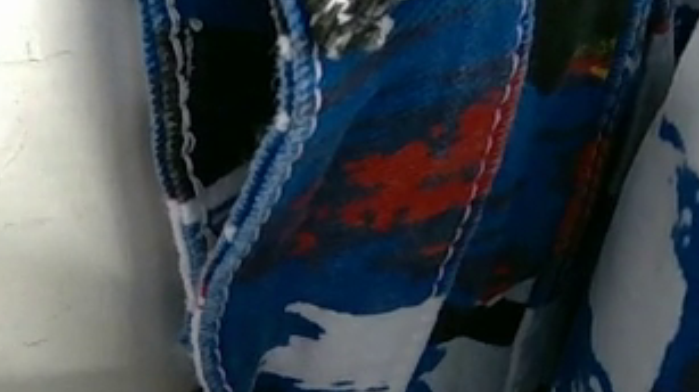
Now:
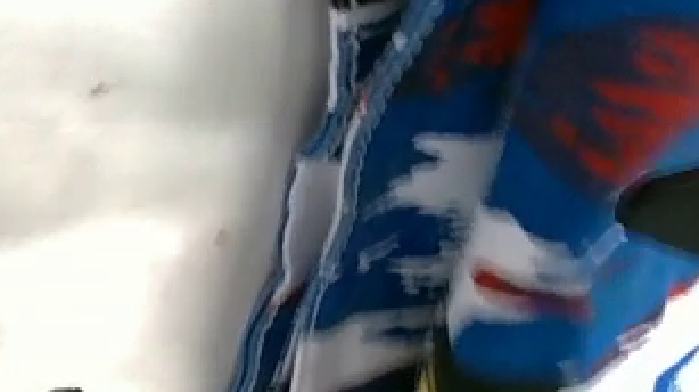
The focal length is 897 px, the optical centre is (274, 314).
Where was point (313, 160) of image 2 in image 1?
[185, 347]
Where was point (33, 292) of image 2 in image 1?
out of view
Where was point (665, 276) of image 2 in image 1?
hidden
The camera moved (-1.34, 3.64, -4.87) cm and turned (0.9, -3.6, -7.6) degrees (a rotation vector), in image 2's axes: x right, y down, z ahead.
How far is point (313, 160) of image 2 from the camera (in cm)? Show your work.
Same point in image 1: (185, 347)
Lens distortion: small
With the camera's turn undone = (185, 347) rotated by (-0.9, 3.6, 7.6) degrees = (237, 353)
Parallax in y = 353 - 160 = 193 px
Pixels from centre = 353 - 314 = 39 px
Depth = (focal length * move down - pixels from centre * move ahead) / parallax = (897 * 3.64 - 39 * (-4.87)) / 193 = (3265.08 - (-189.93)) / 193 = 3455.01 / 193 = 17.9 cm
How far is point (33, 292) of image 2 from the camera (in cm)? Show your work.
Same point in image 1: out of view, so can't triangulate
Estimated depth: about 15.9 cm
